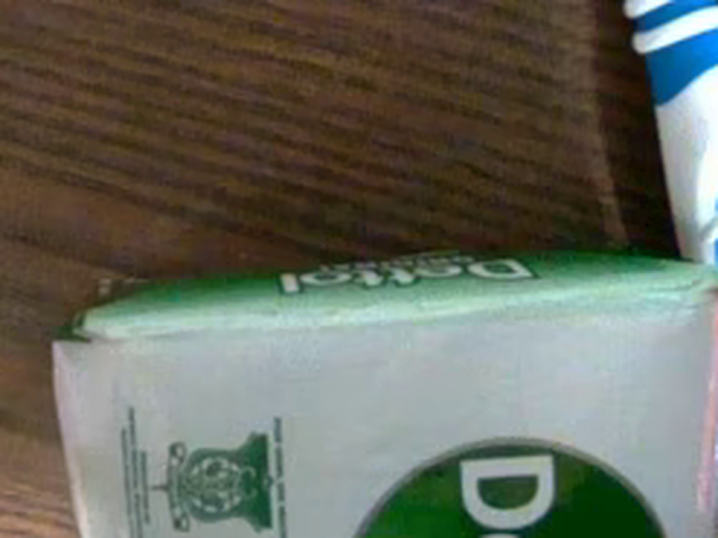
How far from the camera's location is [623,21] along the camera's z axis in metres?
0.098

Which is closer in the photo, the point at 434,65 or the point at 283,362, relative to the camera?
the point at 283,362

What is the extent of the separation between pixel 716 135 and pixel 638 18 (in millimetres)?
14

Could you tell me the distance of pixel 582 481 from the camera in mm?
73

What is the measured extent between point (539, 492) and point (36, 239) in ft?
0.187

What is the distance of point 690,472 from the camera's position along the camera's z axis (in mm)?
75

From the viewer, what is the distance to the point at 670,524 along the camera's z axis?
75mm

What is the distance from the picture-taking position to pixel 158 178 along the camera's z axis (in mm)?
97

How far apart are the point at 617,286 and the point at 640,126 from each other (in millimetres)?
33

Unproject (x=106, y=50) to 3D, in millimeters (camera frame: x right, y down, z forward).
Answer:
(-26, -23, 95)

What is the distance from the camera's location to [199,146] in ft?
0.318

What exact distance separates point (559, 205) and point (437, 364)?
0.036 metres

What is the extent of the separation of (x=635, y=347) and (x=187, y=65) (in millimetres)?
52

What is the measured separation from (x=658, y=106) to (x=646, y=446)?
3.7 centimetres

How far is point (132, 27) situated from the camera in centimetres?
9.4

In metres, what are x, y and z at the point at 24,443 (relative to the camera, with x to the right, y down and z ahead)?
(-0.037, 0.019, 0.100)

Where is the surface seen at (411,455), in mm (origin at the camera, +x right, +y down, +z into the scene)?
(4, 14, 71)

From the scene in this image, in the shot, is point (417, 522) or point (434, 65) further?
point (434, 65)

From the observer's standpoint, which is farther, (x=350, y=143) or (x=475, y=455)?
(x=350, y=143)

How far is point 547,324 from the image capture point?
72 millimetres

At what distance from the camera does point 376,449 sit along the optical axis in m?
0.071
